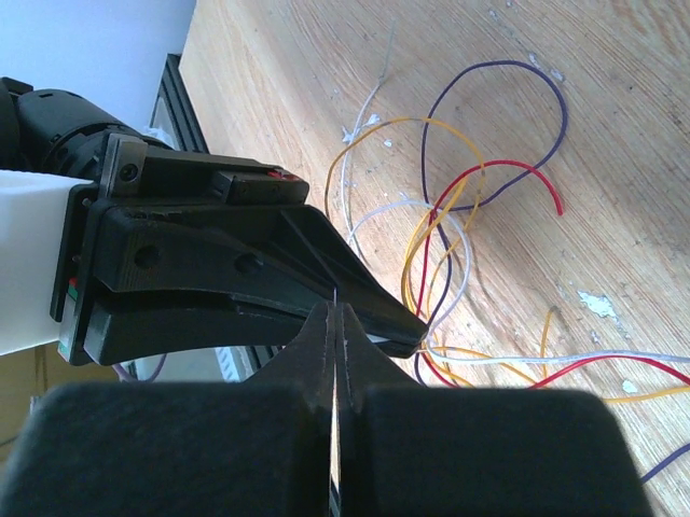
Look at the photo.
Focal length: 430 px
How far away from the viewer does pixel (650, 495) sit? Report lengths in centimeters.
The depth is 16.7 cm.

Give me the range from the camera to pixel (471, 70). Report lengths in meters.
I'd say 0.229 m.

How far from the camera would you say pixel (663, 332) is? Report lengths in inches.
About 6.4 in.

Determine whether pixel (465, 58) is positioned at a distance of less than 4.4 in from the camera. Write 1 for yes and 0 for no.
0

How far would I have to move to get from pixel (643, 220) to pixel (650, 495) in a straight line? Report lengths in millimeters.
It comes to 110 mm.

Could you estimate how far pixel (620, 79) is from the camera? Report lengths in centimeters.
Maybe 17.4 cm.

